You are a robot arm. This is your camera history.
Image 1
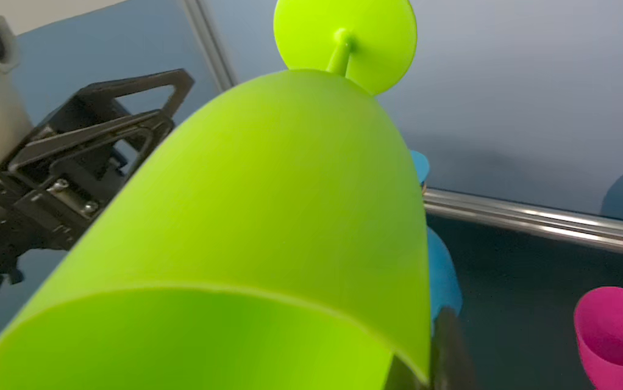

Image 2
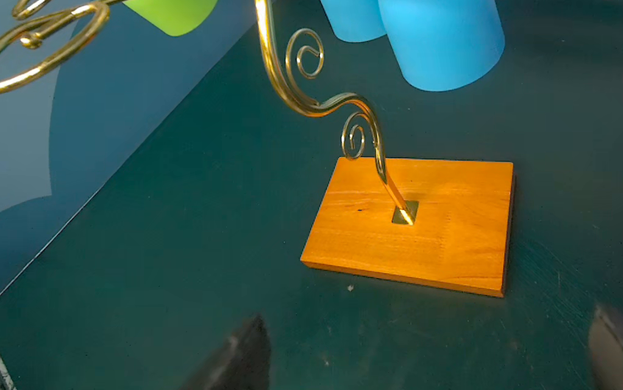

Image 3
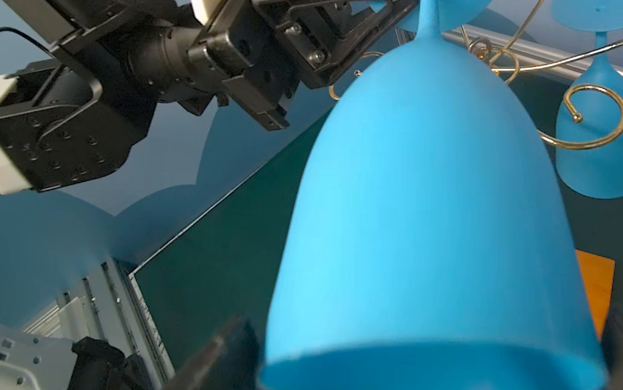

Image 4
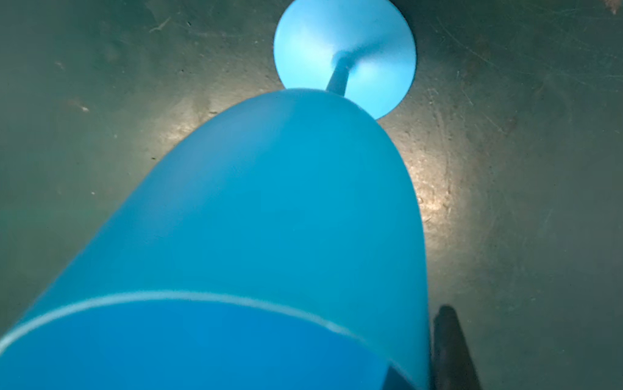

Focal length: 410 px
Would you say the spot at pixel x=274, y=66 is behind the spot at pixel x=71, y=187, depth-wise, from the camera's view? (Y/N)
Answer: N
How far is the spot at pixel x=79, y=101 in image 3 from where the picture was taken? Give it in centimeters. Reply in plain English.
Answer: The camera is separated from the spot at pixel x=79, y=101 in image 3 by 29.8 centimetres.
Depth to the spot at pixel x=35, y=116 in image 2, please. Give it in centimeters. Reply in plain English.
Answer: Along the camera's viewing axis, the spot at pixel x=35, y=116 in image 2 is 75.5 centimetres out.
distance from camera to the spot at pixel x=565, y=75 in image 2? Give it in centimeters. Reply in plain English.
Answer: Relative to the camera, the spot at pixel x=565, y=75 in image 2 sits at a depth of 42.0 centimetres.
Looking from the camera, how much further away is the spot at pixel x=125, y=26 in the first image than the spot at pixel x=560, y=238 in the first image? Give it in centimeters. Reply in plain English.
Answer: Behind the spot at pixel x=560, y=238 in the first image, at a greater camera distance, sits the spot at pixel x=125, y=26 in the first image, by 18.0 centimetres.
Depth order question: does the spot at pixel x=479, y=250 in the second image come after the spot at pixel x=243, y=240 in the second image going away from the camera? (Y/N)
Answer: N
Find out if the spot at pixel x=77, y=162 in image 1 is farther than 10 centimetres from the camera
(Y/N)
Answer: Y
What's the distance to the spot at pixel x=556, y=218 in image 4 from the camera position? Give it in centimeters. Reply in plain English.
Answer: Measured from the camera, the spot at pixel x=556, y=218 in image 4 is 22.5 centimetres away.
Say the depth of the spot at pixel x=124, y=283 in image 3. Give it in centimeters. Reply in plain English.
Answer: The distance from the camera to the spot at pixel x=124, y=283 in image 3 is 83.9 centimetres.
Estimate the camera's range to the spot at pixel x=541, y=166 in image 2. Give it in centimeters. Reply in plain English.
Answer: The range from the camera to the spot at pixel x=541, y=166 in image 2 is 39.3 centimetres.
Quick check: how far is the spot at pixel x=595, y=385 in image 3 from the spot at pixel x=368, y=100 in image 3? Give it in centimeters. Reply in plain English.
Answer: The spot at pixel x=368, y=100 in image 3 lies at a distance from the spot at pixel x=595, y=385 in image 3 of about 7.8 centimetres.
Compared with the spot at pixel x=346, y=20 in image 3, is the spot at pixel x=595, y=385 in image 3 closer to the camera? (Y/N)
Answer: Y
